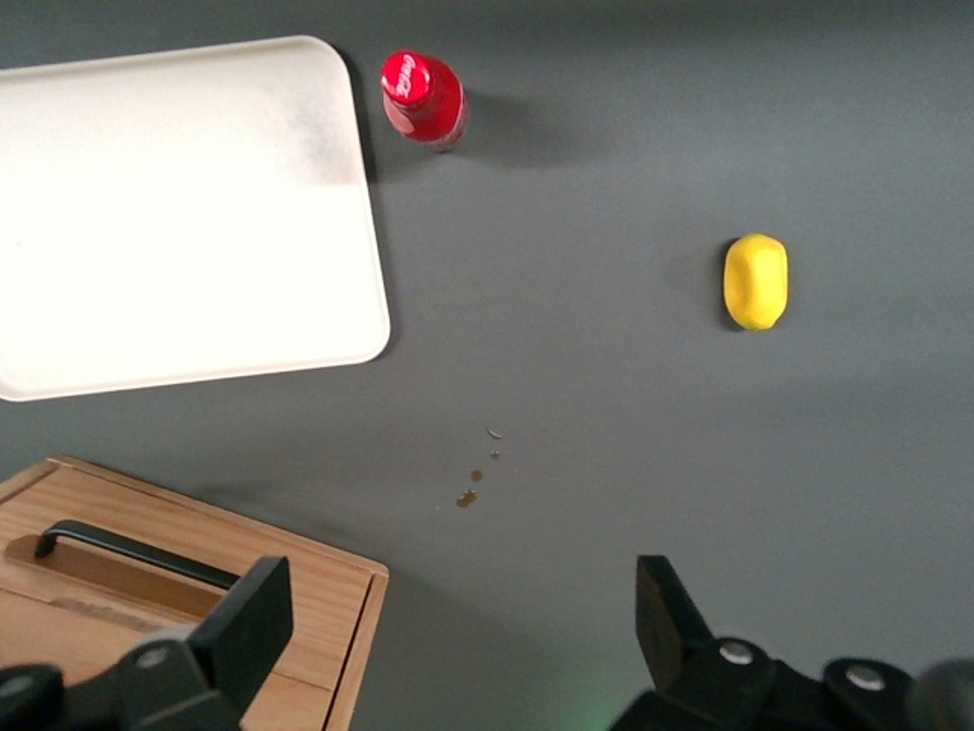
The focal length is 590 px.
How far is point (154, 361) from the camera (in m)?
0.524
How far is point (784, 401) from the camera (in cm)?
55.4
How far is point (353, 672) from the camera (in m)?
0.453
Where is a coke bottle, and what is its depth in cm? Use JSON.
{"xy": [422, 99], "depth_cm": 31.7}
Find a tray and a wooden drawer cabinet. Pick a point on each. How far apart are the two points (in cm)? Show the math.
Tray: at (169, 212), depth ~ 48.8 cm
Wooden drawer cabinet: at (152, 609), depth ~ 43.0 cm
Gap in the image plane ~ 31.0 cm
Depth gap = 48.8 - 43.0 = 5.8 cm
Distance = sqrt(gap in the image plane**2 + depth gap**2) = sqrt(31.0**2 + 5.8**2) = 31.5 cm
